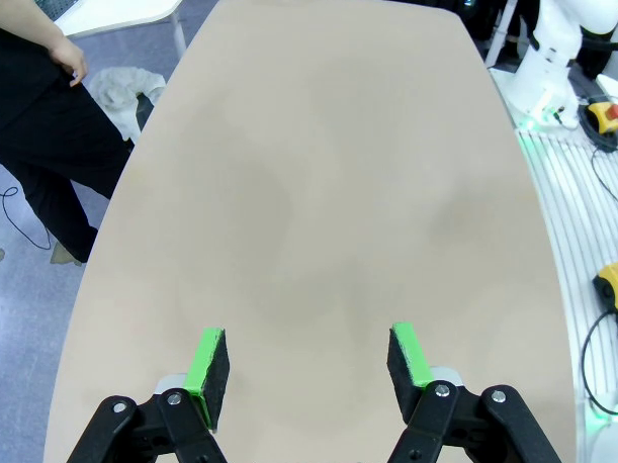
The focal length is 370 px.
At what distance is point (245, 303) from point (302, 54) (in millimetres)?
477

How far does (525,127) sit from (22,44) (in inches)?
44.45

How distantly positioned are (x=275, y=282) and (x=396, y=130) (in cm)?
29.1

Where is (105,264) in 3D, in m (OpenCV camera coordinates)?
(-0.249, 0.039, 0.402)

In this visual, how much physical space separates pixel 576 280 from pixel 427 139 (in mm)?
387

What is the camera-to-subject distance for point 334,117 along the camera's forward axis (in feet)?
1.742

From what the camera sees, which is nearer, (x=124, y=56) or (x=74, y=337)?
(x=74, y=337)

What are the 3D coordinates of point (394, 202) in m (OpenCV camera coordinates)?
(0.107, -0.036, 0.451)

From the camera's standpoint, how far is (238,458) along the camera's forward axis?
29.7 cm

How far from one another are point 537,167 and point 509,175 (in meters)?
0.287

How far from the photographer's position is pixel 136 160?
19.31 inches

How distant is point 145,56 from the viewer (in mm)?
2184

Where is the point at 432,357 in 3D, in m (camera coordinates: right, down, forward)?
(0.128, 0.129, 0.350)

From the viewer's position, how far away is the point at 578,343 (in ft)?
1.587

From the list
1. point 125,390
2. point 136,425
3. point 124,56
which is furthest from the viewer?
point 124,56

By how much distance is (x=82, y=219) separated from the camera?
3.841 feet

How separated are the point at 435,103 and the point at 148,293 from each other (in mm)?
510

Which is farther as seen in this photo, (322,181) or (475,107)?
(475,107)

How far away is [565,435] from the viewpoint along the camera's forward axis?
29.2cm

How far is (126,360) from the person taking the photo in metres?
0.343

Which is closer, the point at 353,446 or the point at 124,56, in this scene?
the point at 353,446

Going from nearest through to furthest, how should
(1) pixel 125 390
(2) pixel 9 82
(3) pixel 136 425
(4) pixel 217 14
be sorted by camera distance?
(3) pixel 136 425 → (1) pixel 125 390 → (2) pixel 9 82 → (4) pixel 217 14

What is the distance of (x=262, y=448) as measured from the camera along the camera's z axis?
0.303 metres
